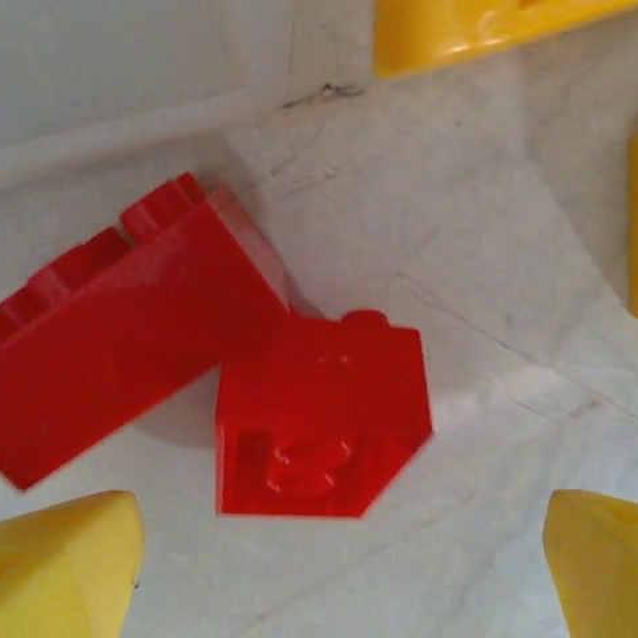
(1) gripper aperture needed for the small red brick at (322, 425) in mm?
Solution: 31 mm
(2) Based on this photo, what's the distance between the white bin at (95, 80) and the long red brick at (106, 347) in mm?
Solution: 34 mm
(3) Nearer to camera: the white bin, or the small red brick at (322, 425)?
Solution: the white bin
